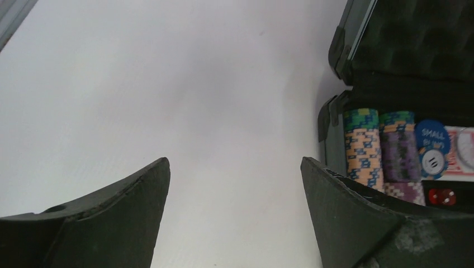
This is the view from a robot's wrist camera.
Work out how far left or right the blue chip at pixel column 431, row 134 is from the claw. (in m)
right 0.226 m
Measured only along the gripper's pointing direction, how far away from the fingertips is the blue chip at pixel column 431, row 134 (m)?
0.094 m
